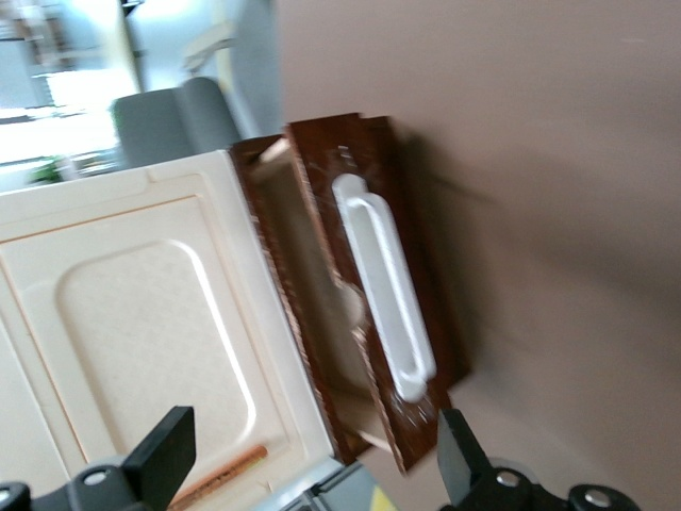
Compute the depth of the cabinet near (x=139, y=320) in camera coordinates. Give it in cm.
=> That's 35.7cm.
Could you estimate how far the drawer near (x=367, y=320) is from the camera in cm?
=> It's roughly 37.0cm from the lens.
